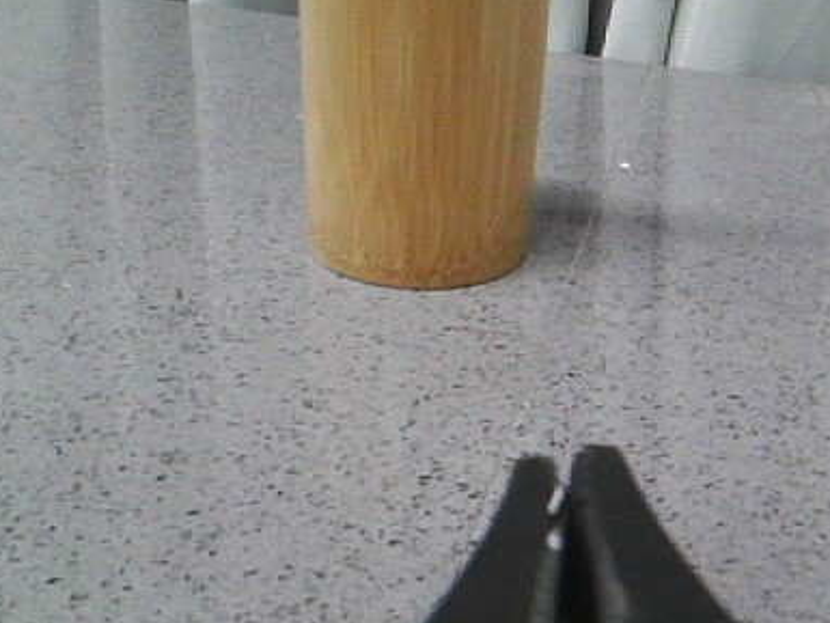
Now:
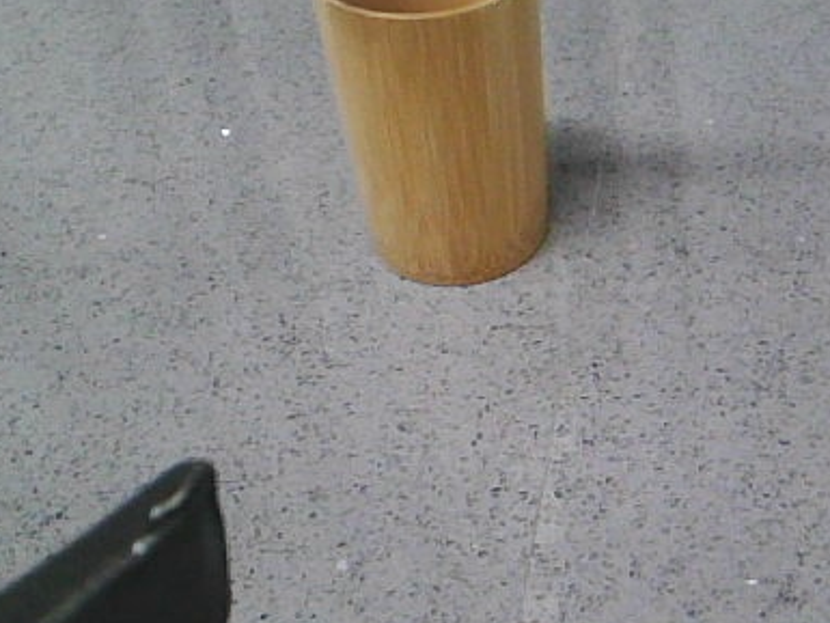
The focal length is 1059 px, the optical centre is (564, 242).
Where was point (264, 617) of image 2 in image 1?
[52, 581]
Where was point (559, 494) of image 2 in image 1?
hidden
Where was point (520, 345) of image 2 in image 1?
[478, 347]
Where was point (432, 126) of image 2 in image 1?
[410, 44]
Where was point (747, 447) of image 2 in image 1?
[769, 472]
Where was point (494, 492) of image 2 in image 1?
[422, 480]
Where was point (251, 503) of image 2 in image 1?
[77, 456]
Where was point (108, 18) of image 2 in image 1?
[63, 60]
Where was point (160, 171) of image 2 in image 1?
[75, 165]
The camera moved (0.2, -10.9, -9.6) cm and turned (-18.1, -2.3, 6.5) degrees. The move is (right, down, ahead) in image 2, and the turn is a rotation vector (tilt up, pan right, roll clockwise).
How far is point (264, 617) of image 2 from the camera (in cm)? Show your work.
Same point in image 1: (52, 581)
Lens distortion: small
Without the rotation = (52, 581) rotated by (18.1, 2.3, -6.5) degrees = (150, 282)
Shift in y = 282 - 617 = -335 px
Pixels from centre = 282 - 242 = 40 px
Depth = (focal length * move down - pixels from centre * move ahead) / shift = (1059 * (-10.9) - 40 * (-9.6)) / (-335) = (-11543.1 - (-384)) / (-335) = -11159.1 / (-335) = 33.3 cm
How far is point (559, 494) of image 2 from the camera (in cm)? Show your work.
Same point in image 1: hidden, so can't triangulate
Estimated depth: about 36.4 cm
